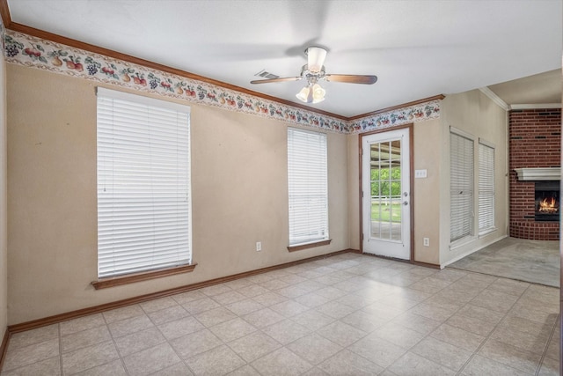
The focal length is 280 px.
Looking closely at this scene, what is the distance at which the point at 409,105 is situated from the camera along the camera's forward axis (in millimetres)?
4227

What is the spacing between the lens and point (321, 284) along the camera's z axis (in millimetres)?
3350

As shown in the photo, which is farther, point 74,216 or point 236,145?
point 236,145

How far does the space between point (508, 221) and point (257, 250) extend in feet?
19.5

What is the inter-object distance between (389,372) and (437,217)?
2763 millimetres

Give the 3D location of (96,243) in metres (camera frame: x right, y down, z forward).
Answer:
(-1.69, 0.51, 2.58)

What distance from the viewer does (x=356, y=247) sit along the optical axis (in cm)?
501

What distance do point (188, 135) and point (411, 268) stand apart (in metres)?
3.46

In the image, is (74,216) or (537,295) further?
(537,295)

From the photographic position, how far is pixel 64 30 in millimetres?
2312

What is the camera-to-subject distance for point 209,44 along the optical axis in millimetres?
2547

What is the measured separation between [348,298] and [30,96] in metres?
3.39

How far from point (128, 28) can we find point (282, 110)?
2.24 m

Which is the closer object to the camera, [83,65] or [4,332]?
[4,332]

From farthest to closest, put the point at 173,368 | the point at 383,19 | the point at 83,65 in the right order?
the point at 83,65, the point at 383,19, the point at 173,368

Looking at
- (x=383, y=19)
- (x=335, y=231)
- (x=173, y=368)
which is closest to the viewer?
(x=173, y=368)

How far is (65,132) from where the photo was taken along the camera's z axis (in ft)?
8.02

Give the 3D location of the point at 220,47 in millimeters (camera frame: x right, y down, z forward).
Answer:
(-565, -1293, 2611)

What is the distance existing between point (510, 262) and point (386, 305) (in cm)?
278

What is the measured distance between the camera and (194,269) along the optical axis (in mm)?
3193

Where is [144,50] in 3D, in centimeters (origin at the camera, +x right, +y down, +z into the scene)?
(-129, -129, 266)

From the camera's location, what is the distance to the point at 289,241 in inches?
165

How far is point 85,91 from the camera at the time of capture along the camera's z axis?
8.39 feet
